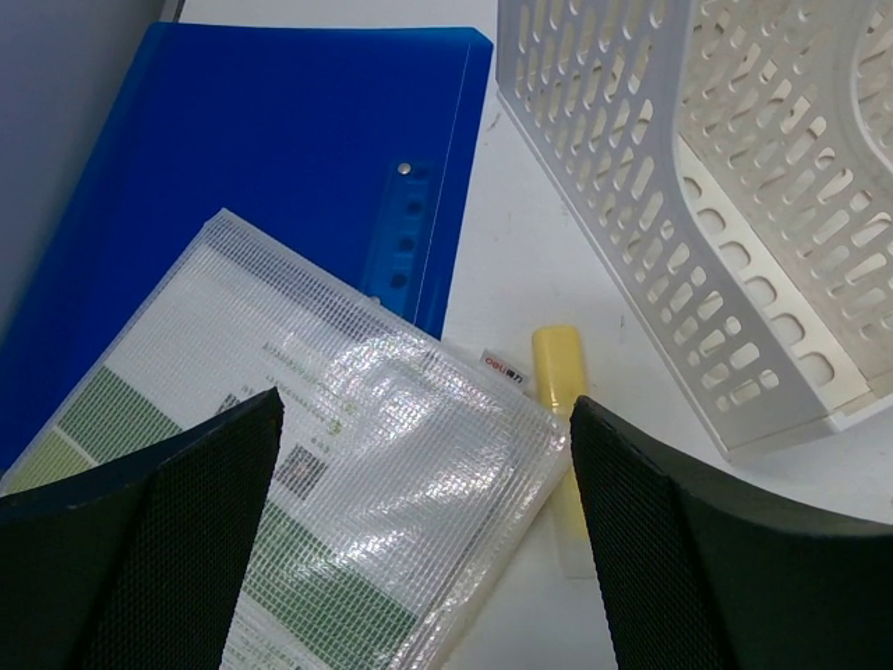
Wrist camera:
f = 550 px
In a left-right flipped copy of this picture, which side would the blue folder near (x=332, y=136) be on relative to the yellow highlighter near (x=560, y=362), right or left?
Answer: right
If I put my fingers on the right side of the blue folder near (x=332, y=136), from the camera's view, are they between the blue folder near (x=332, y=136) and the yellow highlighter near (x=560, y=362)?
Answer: yes
